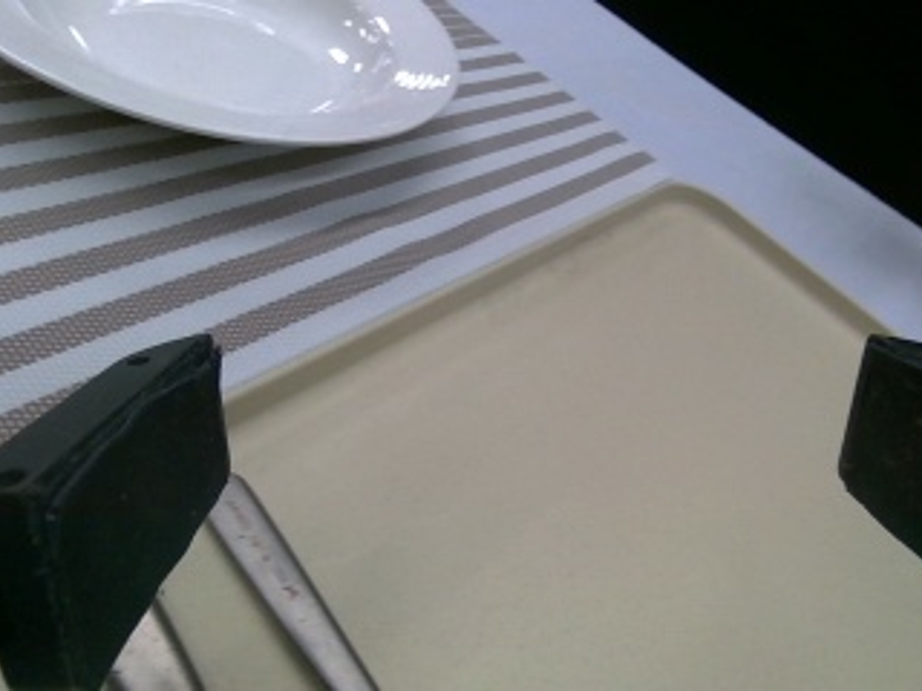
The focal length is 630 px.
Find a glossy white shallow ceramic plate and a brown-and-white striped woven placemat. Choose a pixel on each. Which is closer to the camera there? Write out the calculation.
Glossy white shallow ceramic plate: at (252, 70), depth ~ 28.6 cm
Brown-and-white striped woven placemat: at (79, 234), depth ~ 20.0 cm
Comparison: 20.0 < 28.6
Closer: brown-and-white striped woven placemat
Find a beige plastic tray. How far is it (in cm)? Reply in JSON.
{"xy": [537, 467], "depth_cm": 20.1}
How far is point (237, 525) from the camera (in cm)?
15.5
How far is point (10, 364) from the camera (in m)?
0.165
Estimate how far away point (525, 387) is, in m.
0.222
